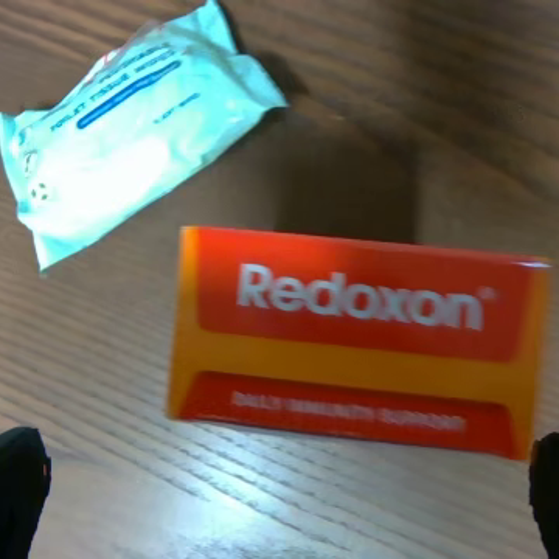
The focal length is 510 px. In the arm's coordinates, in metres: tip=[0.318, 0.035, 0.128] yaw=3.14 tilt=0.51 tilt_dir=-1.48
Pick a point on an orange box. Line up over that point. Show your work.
Orange box: pixel (353, 339)
Going straight down, the gripper lands at: (302, 369)
Error right in the picture ≈ 0.012 m
Error up in the picture ≈ 0.022 m
Picture right, in the arm's axes = (cos(yaw), sin(yaw)) = (cos(3.14), sin(3.14)) = (-1.000, 0.002)
Picture up, in the arm's axes = (-sin(yaw), cos(yaw)) = (-0.002, -1.000)
Move = error right × picture right + error up × picture up = 0.012 × (-1.000, 0.002) + 0.022 × (-0.002, -1.000) = (-0.012, -0.022) m
New position = tip + move = (0.318, 0.035) + (-0.012, -0.022) = (0.306, 0.013) m
Distance to move = √((-0.012)² + (-0.022)²) = 0.025 m
Lined up already (within 0.02 m)? 0.025 ≥ 0.02, so no
